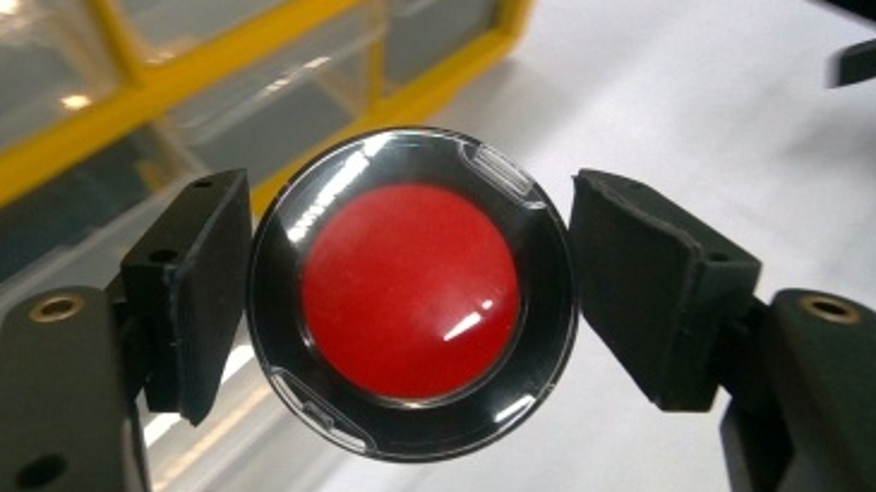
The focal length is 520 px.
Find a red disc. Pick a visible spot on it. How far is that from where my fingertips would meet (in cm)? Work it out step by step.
Where the fingertips would meet: at (400, 229), depth ~ 10.8 cm
Red disc: at (411, 294), depth ~ 8.9 cm
Ahead = object depth - fingertip depth = 8.9 - 10.8 = -1.9 cm
Right of the fingertips ~ 0.1 cm
Down from the fingertips ~ 1.2 cm
Distance = sqrt(ahead**2 + right**2 + down**2) = sqrt((-1.9)**2 + 0.1**2 + 1.2**2) = 2.2 cm
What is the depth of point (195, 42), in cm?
20.2
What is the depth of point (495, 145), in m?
0.342
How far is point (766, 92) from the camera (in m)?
0.378
